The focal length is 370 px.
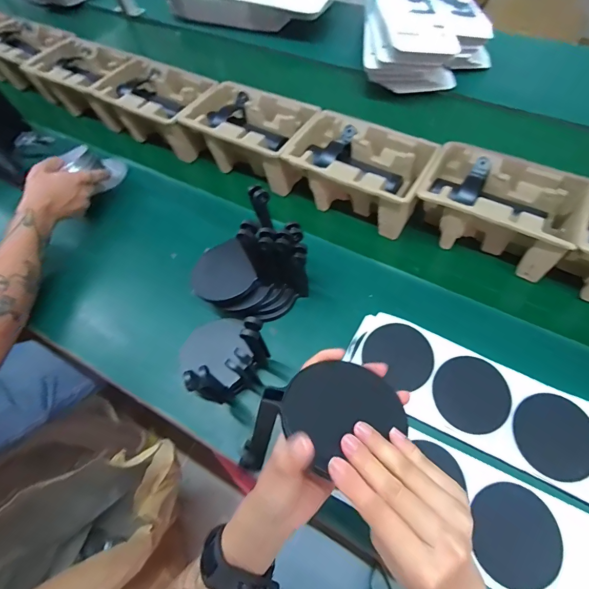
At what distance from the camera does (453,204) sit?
0.490 meters

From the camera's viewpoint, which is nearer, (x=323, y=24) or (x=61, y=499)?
(x=61, y=499)

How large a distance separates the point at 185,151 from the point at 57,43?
1.607ft

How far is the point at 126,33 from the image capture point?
1308 mm

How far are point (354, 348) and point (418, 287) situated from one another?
13.6 centimetres

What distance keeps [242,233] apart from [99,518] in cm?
100.0

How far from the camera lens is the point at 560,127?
0.811 meters

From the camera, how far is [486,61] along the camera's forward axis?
82.0 centimetres

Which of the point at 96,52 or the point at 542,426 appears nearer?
the point at 542,426

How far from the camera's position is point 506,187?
1.735 feet

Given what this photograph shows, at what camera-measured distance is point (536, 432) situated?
16.36 inches

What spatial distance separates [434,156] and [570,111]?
537mm

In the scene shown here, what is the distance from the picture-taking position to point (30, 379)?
0.769 metres

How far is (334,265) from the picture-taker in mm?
562

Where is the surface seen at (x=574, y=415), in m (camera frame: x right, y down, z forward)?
(0.340, 0.146, 0.415)

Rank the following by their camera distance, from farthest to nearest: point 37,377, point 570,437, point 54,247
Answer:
point 37,377 → point 54,247 → point 570,437

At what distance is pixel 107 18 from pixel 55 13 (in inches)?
7.42

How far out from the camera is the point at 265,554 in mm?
313

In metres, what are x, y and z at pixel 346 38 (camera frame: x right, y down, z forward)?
(0.171, -0.817, 1.119)

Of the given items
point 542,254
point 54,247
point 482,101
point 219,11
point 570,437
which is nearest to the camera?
point 570,437

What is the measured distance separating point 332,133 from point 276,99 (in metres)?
0.132

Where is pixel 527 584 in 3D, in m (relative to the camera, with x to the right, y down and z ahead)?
(0.239, 0.294, 0.364)

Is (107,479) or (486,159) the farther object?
(107,479)
